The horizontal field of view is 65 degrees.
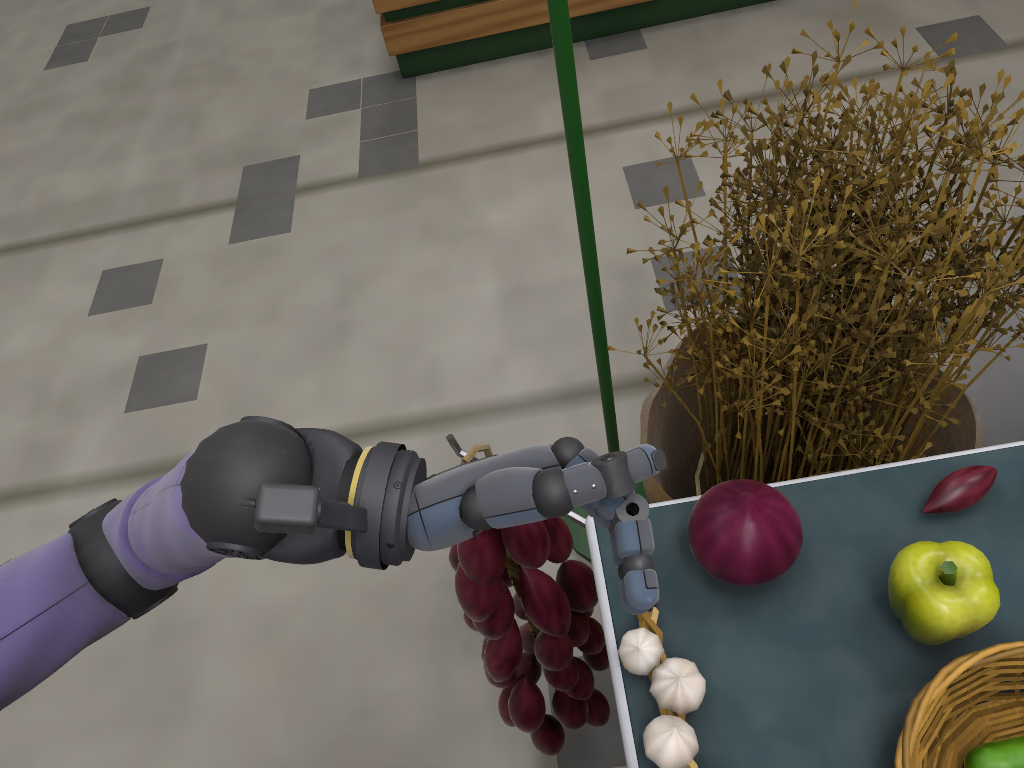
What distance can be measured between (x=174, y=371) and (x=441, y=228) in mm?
825

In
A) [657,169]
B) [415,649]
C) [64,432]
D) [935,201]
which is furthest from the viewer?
[657,169]

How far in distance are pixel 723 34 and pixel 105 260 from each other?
6.963 feet

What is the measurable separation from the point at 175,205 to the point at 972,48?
251.4 cm

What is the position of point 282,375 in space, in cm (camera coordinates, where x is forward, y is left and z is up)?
(206.5, 58.6, 2.2)

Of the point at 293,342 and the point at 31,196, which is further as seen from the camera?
the point at 31,196

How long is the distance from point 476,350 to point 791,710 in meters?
1.50

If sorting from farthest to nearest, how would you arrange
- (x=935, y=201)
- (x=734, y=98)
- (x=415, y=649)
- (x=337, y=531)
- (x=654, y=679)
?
(x=734, y=98), (x=415, y=649), (x=935, y=201), (x=654, y=679), (x=337, y=531)

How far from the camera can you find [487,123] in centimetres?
260.9

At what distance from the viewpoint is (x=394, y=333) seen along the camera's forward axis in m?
2.09

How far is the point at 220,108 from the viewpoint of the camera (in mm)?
2956

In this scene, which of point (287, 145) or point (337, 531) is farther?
point (287, 145)

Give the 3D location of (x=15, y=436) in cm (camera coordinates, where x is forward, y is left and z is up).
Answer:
(209.0, 128.3, -13.6)

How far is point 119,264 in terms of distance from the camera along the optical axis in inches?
97.35

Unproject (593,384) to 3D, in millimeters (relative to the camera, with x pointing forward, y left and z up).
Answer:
(1879, -189, -1)

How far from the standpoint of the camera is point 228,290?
2.31 m

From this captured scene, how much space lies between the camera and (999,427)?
124.4 centimetres

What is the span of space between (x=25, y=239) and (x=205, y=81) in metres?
0.93

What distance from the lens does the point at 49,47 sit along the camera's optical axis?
3.53 m

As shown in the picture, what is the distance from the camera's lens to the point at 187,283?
2.36m

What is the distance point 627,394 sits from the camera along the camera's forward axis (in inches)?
72.61

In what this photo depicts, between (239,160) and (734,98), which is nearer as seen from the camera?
(734,98)

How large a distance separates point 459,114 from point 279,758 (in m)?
1.99
